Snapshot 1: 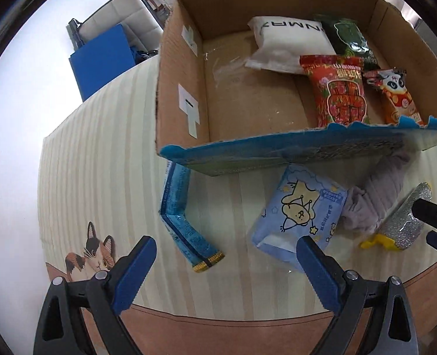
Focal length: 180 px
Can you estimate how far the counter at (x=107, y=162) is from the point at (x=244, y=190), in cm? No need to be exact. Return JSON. {"value_cm": 23}
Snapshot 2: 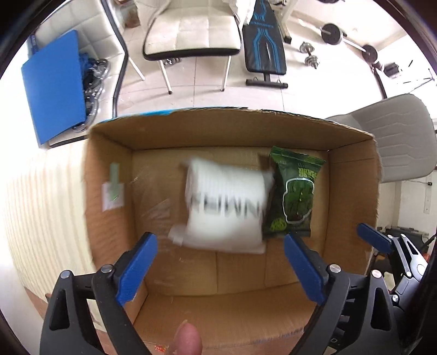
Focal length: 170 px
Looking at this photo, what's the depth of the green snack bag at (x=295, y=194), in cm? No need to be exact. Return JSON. {"value_cm": 19}
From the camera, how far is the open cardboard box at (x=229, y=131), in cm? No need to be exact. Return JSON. {"value_cm": 16}
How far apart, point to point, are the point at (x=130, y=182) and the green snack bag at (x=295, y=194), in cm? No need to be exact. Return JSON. {"value_cm": 21}
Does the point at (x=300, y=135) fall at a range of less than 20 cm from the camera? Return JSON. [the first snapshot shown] {"value": true}
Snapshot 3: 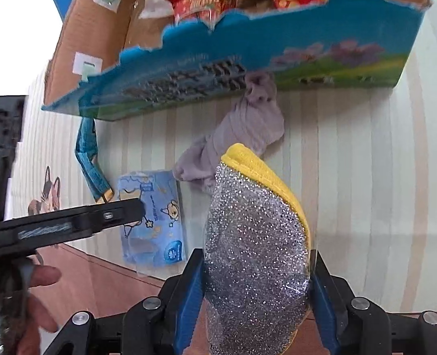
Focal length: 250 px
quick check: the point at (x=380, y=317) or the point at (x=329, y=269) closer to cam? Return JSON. {"value": "point at (x=380, y=317)"}
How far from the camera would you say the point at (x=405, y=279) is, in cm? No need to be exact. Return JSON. {"value_cm": 15}
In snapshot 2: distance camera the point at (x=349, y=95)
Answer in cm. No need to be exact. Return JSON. {"value_cm": 102}
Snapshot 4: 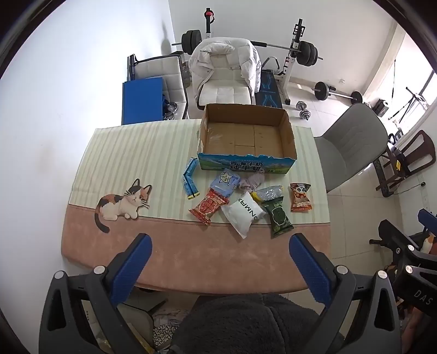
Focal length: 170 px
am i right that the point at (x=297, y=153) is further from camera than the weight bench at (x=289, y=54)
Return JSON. {"value": false}
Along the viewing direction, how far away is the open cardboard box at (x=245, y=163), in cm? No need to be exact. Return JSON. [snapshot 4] {"value_cm": 55}
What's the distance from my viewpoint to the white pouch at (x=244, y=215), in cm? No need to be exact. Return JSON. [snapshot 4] {"value_cm": 50}
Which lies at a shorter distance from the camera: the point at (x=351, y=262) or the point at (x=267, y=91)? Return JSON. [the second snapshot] {"value": "point at (x=351, y=262)"}
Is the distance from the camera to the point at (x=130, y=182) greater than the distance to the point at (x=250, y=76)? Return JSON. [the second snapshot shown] {"value": false}
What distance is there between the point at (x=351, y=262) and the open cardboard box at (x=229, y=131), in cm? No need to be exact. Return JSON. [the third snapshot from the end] {"value_cm": 26}
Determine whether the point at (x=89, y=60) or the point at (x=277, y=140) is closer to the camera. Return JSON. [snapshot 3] {"value": "point at (x=277, y=140)"}
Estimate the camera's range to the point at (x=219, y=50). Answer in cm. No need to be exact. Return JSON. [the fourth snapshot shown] {"value_cm": 103}
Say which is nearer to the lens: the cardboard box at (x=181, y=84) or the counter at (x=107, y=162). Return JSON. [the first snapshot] {"value": "cardboard box"}
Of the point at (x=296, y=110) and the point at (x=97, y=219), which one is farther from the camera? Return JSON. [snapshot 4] {"value": "point at (x=296, y=110)"}
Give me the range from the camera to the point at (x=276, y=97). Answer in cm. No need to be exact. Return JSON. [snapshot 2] {"value_cm": 95}
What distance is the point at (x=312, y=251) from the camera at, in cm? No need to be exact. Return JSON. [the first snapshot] {"value_cm": 8}
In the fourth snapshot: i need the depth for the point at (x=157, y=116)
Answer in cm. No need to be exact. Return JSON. {"value_cm": 105}
